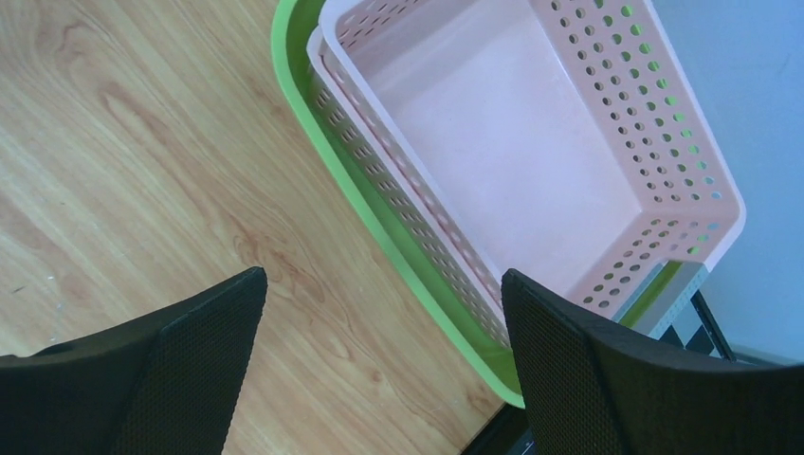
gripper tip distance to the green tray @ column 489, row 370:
17.4 centimetres
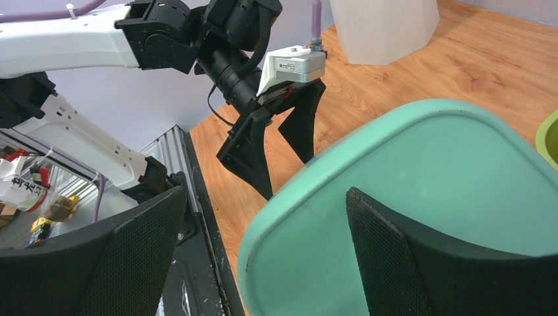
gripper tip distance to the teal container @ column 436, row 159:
8.9 centimetres
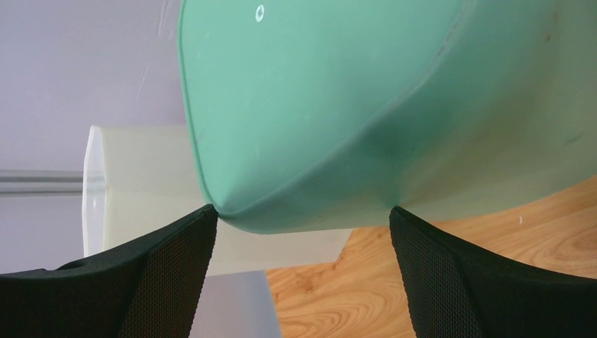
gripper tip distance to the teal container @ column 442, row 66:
8.9 centimetres
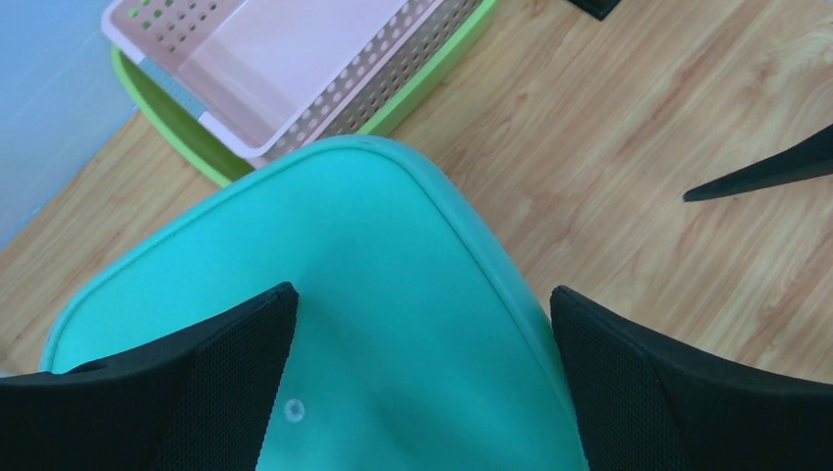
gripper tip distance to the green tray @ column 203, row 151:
32.7 centimetres
